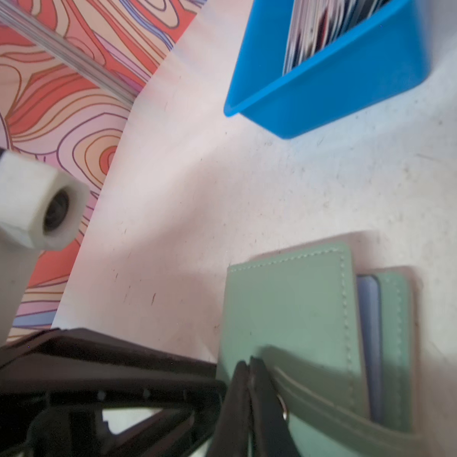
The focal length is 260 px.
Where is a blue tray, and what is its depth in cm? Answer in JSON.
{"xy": [375, 62], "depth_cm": 9.4}
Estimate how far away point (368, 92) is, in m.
0.109
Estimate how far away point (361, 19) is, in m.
0.093
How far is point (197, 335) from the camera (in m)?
0.157
